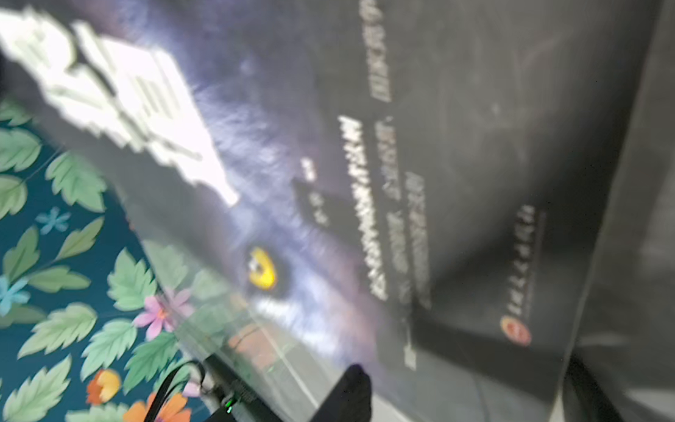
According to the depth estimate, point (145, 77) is 12.5 cm from the camera.
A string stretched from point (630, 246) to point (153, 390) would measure 78.7 cm.
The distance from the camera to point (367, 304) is 11.5 cm.
